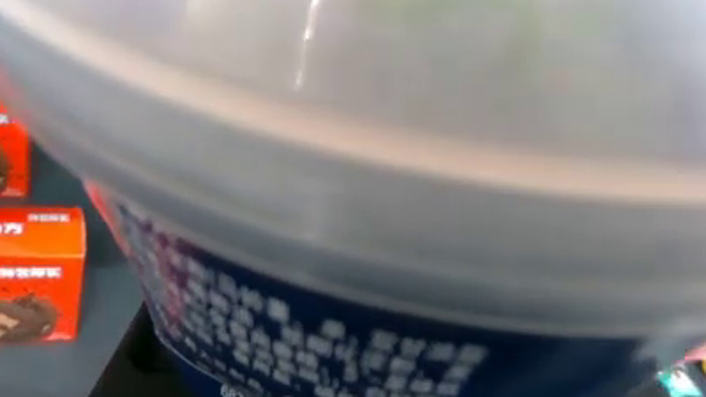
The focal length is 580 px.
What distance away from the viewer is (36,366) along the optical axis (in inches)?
14.31

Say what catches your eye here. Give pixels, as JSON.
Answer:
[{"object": "clear lid", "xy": [369, 200]}]

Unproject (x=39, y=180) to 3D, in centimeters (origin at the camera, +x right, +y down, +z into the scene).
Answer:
(-25.6, -1.5, 45.4)

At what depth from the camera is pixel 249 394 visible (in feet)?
0.20

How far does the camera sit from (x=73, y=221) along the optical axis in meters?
0.33

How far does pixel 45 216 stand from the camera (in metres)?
0.33

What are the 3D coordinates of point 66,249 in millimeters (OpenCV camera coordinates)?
(-165, 29, 321)

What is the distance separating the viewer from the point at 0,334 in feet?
1.15

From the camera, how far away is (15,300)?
0.33 metres

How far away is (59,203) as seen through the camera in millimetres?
455

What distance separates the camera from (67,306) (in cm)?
35.3
